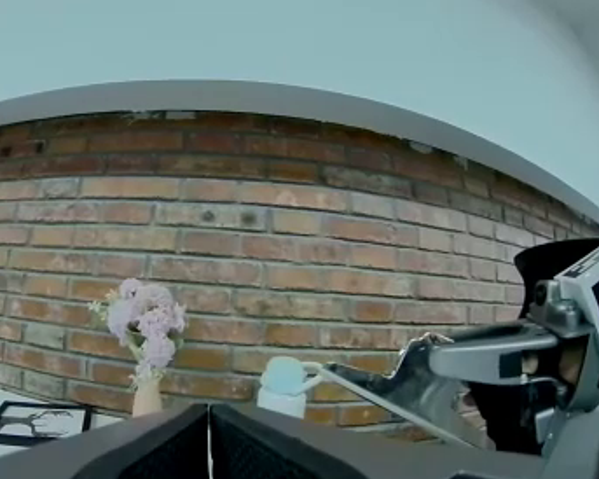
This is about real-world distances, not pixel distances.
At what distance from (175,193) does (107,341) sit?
351mm

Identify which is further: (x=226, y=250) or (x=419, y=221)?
(x=419, y=221)

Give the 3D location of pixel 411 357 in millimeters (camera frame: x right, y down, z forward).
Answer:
(104, 99, 228)

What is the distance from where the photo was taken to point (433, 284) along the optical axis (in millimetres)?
657

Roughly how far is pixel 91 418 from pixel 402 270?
0.755 metres

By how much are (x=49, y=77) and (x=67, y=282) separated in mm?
449

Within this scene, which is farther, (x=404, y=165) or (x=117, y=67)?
(x=404, y=165)

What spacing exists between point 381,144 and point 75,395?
934mm

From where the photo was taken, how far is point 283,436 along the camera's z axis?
0.219 ft

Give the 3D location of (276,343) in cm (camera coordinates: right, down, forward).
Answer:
(-3.8, 21.0, 51.4)

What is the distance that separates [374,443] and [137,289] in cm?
39.7

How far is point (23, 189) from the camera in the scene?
400mm

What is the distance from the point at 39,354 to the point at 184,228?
443 millimetres

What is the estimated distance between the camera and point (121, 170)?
485 millimetres

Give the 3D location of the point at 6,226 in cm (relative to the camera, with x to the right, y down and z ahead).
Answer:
(-66.7, -6.1, 36.9)

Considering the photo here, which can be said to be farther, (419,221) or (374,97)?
(419,221)

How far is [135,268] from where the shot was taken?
1.494 ft

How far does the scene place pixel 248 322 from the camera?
1.658ft

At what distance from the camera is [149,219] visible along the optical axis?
1.589 ft

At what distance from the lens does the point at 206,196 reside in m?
0.531

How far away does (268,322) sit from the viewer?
518 millimetres
